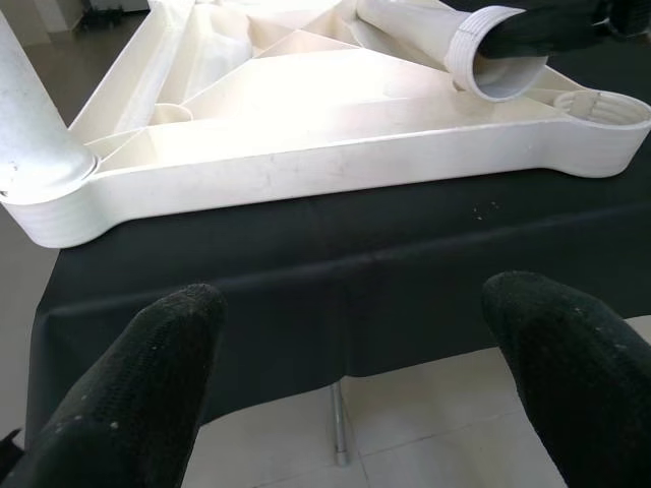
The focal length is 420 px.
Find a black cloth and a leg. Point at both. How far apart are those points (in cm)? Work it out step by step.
Black cloth: at (358, 284), depth ≈ 22.3 cm
Leg: at (338, 404), depth ≈ 86.4 cm
Gap in the image plane ≈ 31.3 cm
Depth gap = 86.4 − 22.3 = 64.1 cm
Straight-line distance = √(gap in the image plane² + depth gap²) = √(31.3² + 64.1²) = 71.3 cm
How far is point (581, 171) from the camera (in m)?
0.26
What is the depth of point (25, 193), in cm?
20.1
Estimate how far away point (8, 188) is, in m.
0.20
